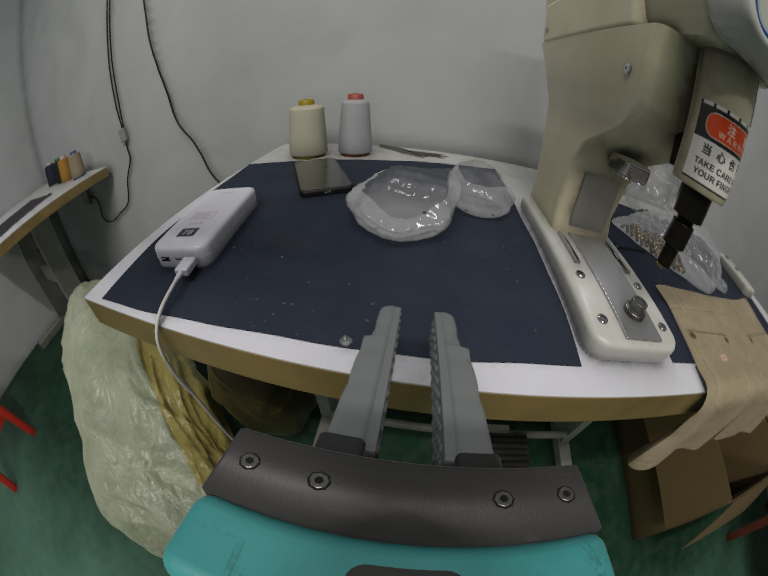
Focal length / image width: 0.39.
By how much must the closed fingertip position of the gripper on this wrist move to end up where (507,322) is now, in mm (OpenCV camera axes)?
(80, 8, 56)

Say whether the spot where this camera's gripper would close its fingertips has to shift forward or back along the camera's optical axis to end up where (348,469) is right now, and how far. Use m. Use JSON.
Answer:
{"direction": "back", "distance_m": 0.113}

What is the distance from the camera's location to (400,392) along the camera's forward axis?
190 millimetres

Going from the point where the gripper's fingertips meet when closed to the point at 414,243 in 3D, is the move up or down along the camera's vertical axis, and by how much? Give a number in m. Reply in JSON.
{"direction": "up", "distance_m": 0.065}

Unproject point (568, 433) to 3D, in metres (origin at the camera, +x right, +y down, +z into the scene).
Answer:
(0.574, 0.452, 0.730)

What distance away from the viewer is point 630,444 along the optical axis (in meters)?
0.70

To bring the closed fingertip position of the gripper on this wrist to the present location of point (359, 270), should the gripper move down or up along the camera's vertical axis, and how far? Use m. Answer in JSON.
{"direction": "up", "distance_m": 0.035}

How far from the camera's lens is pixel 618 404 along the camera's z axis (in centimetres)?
17.1

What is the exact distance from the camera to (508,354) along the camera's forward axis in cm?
19.8

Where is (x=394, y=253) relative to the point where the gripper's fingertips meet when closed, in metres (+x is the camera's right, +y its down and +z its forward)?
(-0.008, -0.053, 0.122)

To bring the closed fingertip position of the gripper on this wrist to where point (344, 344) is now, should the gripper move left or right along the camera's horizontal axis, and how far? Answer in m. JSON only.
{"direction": "left", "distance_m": 0.045}

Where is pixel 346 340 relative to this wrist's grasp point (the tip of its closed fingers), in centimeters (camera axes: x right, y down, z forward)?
(-4.3, 1.6, 3.5)

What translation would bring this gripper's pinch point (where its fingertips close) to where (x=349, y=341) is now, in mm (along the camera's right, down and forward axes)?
(-42, 17, 35)

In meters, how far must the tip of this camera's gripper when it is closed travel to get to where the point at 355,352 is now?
0.05

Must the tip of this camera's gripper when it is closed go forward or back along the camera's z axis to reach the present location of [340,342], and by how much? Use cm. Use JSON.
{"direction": "forward", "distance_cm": 3.4}

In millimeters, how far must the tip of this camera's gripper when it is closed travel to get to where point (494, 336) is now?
80

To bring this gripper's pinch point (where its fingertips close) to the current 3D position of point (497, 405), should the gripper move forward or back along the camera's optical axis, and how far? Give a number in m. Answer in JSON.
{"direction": "forward", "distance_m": 0.019}
